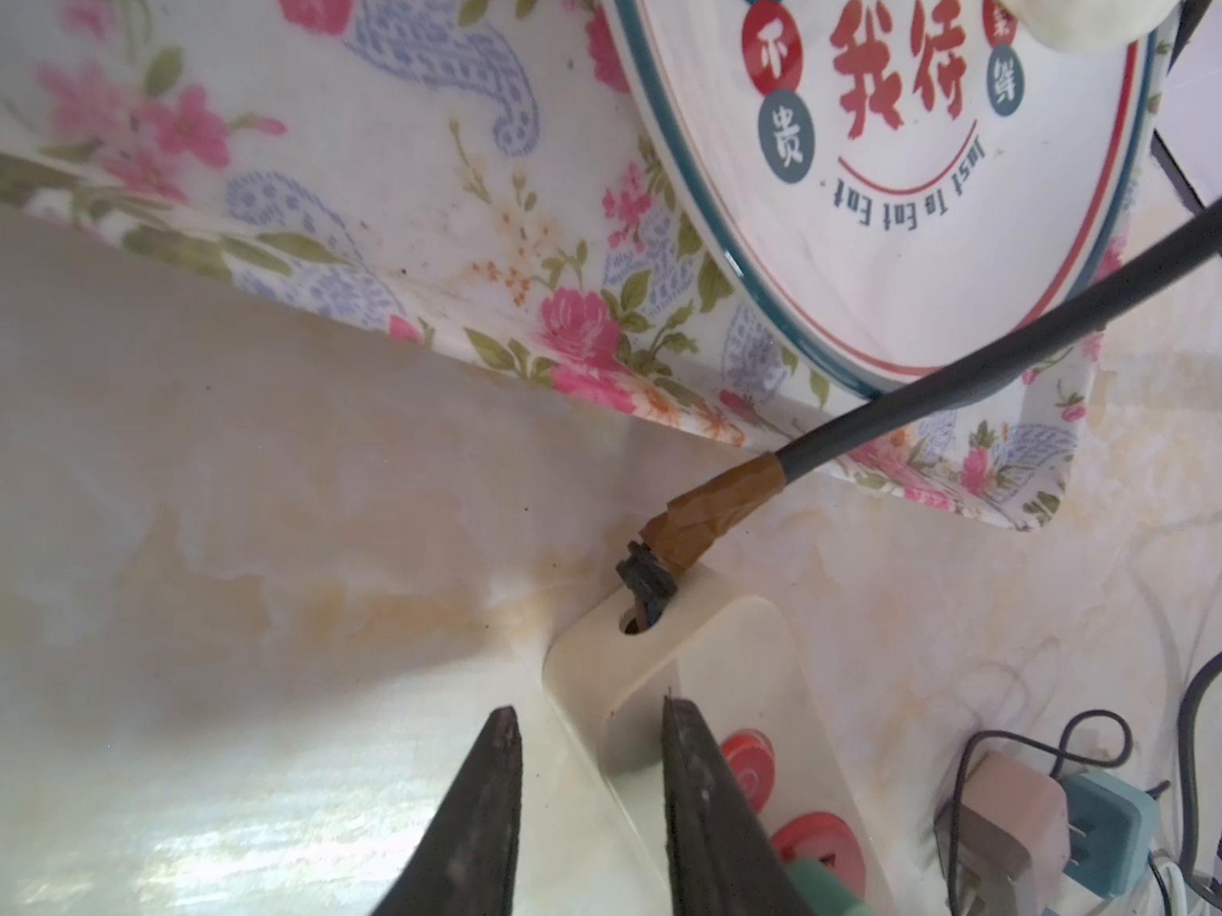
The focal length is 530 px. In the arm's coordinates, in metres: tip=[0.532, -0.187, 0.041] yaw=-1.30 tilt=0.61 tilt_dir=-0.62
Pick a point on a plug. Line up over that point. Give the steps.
Plug: at (1012, 854)
Where the gripper would land: (582, 743)
Error right in the image ≈ 0.181 m
Error up in the image ≈ -0.101 m
Image right, in the arm's axes = (cos(yaw), sin(yaw)) = (cos(-1.30), sin(-1.30)) = (0.267, -0.964)
Image up, in the arm's axes = (-sin(yaw), cos(yaw)) = (0.964, 0.267)
Move = error right × image right + error up × image up = 0.181 × (0.267, -0.964) + (-0.101) × (0.964, 0.267) = (-0.049, -0.201) m
Target = tip + move = (0.532, -0.187) + (-0.049, -0.201) = (0.483, -0.388) m
Length of the move = √((-0.049)² + (-0.201)²) = 0.207 m
Already lined up (within 0.02 m)? 0.207 ≥ 0.02, so no
